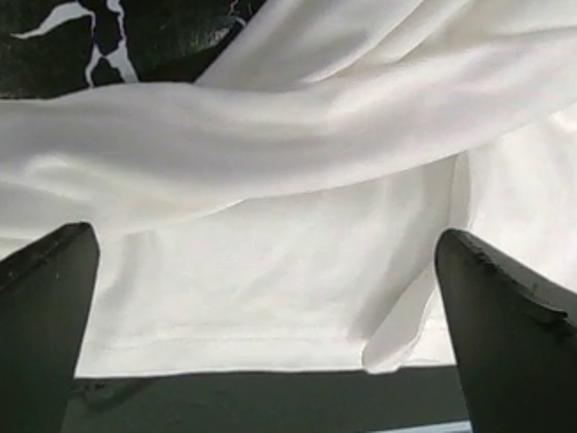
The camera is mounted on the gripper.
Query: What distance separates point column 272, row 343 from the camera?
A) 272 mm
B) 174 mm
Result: A
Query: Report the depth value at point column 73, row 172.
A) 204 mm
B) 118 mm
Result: A
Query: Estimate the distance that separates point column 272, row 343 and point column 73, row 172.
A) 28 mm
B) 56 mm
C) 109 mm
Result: C
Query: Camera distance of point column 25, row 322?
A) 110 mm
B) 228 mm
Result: A
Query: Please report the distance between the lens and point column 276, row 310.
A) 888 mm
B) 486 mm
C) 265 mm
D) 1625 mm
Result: C
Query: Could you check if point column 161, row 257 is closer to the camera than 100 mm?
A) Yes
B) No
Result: B
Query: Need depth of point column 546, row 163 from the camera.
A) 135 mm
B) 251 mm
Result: B
